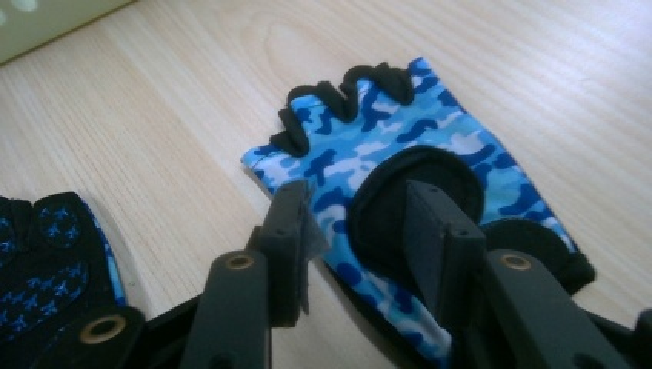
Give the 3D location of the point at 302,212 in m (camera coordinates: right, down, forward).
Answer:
(-0.006, 0.007, 0.086)

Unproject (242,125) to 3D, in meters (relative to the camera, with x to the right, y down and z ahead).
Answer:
(-0.037, -0.026, 0.148)

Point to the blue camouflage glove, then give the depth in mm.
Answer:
(400, 154), 125 mm

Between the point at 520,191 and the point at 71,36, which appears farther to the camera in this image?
the point at 71,36

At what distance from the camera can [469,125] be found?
131 mm

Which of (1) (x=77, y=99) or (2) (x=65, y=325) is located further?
(1) (x=77, y=99)

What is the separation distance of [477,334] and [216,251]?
91 mm

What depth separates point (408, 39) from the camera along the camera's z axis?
0.17 meters

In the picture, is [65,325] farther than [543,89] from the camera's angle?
No

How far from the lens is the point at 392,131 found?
13.4 cm

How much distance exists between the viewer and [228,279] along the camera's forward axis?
2.40 inches

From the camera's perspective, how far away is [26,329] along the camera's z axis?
10.4cm

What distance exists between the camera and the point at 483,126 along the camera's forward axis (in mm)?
131

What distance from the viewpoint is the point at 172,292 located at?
0.12 metres

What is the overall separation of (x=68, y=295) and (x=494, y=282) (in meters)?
0.13

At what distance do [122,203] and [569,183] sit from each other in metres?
0.18

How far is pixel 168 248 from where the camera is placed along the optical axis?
0.408 ft

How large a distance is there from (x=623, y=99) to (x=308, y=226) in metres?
0.15
